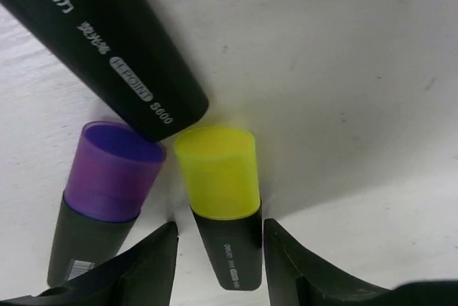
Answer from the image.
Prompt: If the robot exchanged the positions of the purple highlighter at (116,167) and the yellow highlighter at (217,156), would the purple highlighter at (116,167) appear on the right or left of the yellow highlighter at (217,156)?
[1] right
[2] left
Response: 1

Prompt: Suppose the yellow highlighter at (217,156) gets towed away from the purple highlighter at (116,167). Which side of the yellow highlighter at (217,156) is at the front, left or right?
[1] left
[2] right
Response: 2

